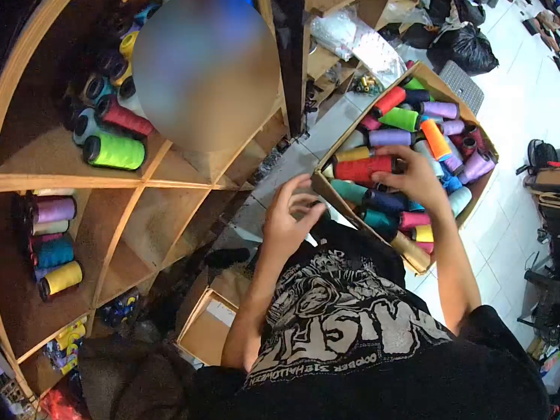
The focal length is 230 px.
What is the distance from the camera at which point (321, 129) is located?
122.2cm

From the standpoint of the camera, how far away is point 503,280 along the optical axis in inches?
46.75

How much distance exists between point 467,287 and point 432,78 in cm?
52.8

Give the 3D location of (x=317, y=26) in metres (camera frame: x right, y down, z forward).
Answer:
(0.092, -0.579, 0.554)

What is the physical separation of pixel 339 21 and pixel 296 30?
323 millimetres

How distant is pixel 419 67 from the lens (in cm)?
44.7

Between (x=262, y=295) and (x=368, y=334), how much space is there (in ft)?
0.632

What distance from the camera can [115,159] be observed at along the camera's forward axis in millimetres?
250

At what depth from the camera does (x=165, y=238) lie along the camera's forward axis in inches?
26.69

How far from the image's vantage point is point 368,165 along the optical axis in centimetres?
35.9

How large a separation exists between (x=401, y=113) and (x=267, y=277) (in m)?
0.471

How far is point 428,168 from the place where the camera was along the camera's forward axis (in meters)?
0.302

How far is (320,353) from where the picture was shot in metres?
0.188

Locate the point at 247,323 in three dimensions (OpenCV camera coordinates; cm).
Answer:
(-5.6, 17.7, 33.2)

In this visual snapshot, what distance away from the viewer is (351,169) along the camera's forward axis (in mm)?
380

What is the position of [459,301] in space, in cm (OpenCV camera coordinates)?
(28.2, 14.7, 26.5)

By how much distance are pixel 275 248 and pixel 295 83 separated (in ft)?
1.758

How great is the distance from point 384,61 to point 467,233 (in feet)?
4.626
